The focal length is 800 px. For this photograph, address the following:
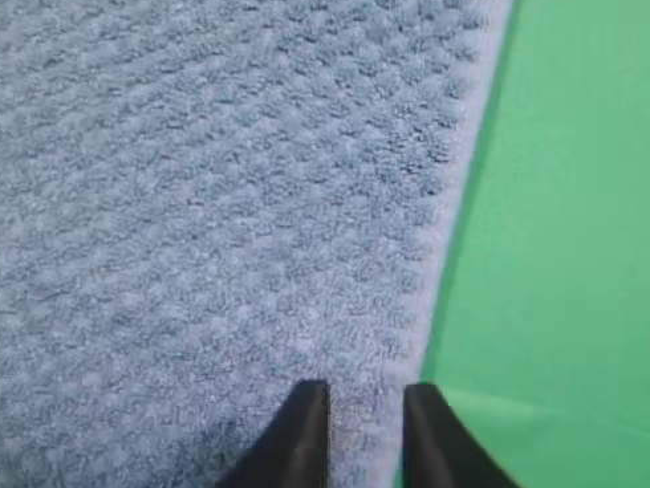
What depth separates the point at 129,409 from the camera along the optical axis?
0.577 ft

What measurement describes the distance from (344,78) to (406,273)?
46mm

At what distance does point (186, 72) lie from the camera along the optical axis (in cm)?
18.4

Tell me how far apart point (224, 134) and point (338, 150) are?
0.085 ft

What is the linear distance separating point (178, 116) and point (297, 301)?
0.049 m

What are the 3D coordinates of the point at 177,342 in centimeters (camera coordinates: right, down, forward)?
(-3.2, 2.2, 17.7)

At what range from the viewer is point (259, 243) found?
18.0 cm

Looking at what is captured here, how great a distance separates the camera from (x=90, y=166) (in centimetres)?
18.3

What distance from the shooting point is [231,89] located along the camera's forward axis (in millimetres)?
183

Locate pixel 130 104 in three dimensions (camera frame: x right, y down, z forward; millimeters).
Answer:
(-43, -31, 184)

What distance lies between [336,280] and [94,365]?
5.6 centimetres

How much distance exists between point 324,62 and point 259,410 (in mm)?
79

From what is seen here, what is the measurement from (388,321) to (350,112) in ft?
0.157

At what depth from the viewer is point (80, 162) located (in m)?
0.183

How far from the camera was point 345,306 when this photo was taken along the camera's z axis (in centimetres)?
17.7

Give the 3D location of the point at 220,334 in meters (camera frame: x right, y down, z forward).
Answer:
(-0.023, 0.020, 0.176)

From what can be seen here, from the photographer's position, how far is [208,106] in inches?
7.21

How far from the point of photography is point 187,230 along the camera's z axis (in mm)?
181
